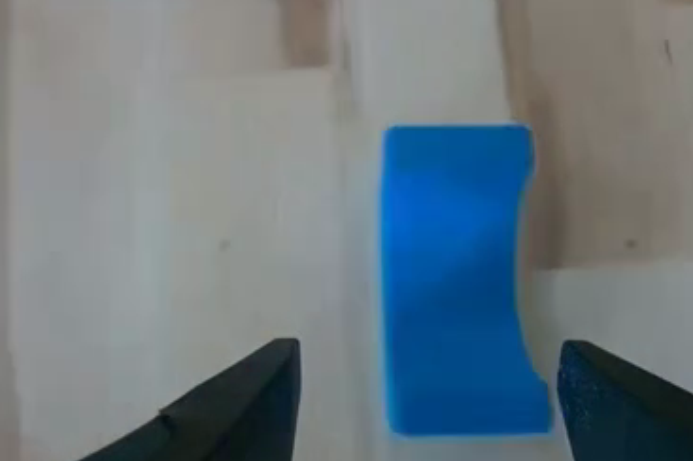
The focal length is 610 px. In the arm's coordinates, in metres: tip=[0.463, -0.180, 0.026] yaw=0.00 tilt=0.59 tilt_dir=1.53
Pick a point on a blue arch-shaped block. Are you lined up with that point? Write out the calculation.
Blue arch-shaped block: pixel (461, 278)
Where the gripper would land: (432, 377)
Gap right in the image ≈ 0.006 m
Gap up in the image ≈ 0.020 m
Image right, in the arm's axes = (cos(yaw), sin(yaw)) = (cos(0.00), sin(0.00)) = (1.000, 0.000)
Image up, in the arm's axes = (-sin(yaw), cos(yaw)) = (0.000, 1.000)
Move = gap right · image right + gap up · image up = 0.006 · (1.000, 0.000) + 0.020 · (0.000, 1.000) = (0.006, 0.020) m
New position = tip + move = (0.463, -0.180) + (0.006, 0.020) = (0.469, -0.160) m
Length of the move = √(0.006² + 0.020²) = 0.021 m
Lined up (within 0.02 m)? 0.021 ≥ 0.02, so no
